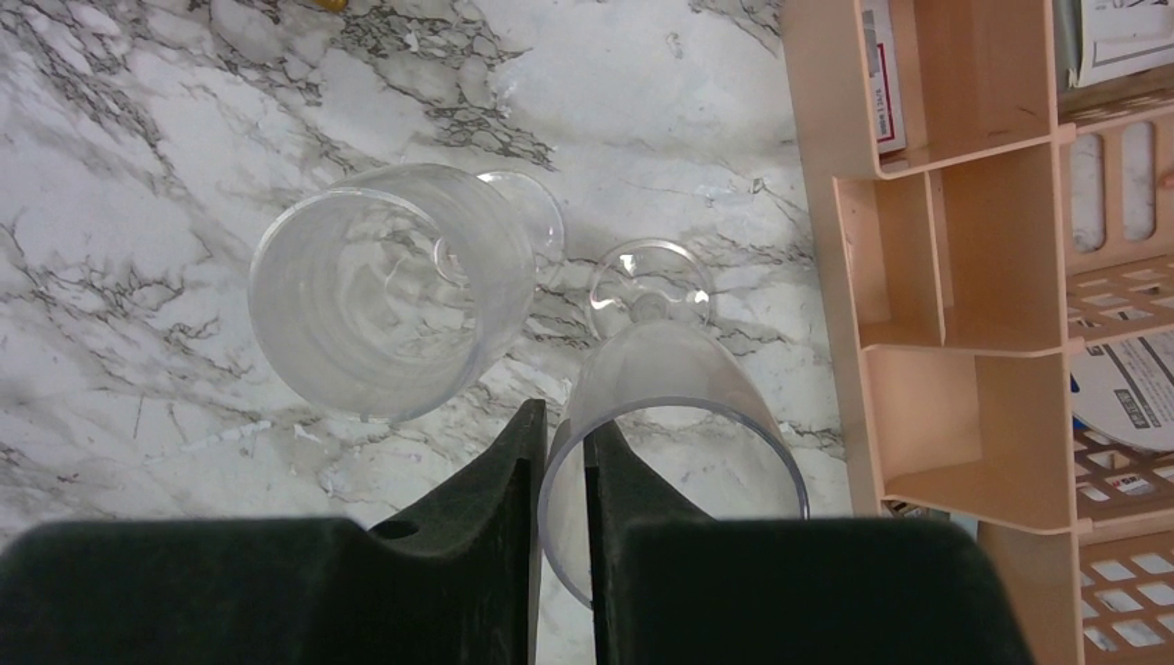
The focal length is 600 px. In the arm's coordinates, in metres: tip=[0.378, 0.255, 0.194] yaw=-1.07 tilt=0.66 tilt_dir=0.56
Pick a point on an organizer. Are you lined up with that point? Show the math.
Organizer: pixel (972, 297)
Going straight down, the gripper lands at: (596, 301)
Gap right in the image ≈ 0.180 m
Gap up in the image ≈ 0.008 m
Image right, in the arm's axes = (cos(yaw), sin(yaw)) = (cos(-1.07), sin(-1.07)) = (0.480, -0.877)
Image up, in the arm's axes = (-sin(yaw), cos(yaw)) = (0.877, 0.480)
Move = gap right × image right + gap up × image up = 0.180 × (0.480, -0.877) + 0.008 × (0.877, 0.480) = (0.093, -0.154) m
Goal = tip + move = (0.378, 0.255) + (0.093, -0.154) = (0.471, 0.101) m
Length of the move = √(0.093² + (-0.154)²) = 0.180 m
Lined up (within 0.02 m)? 0.180 ≥ 0.02, so no
